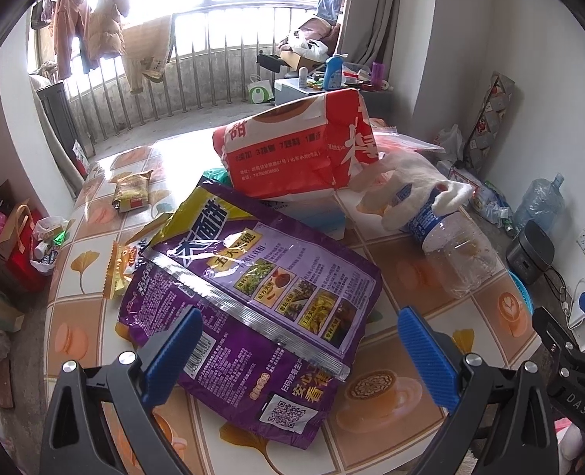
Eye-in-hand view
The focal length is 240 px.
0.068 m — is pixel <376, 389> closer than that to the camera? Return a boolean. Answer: false
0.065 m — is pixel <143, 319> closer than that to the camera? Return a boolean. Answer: false
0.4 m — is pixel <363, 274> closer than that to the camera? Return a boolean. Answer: true
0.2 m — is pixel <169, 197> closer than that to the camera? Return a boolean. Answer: false
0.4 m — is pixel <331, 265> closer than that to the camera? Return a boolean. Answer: true
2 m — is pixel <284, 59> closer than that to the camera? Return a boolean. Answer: true
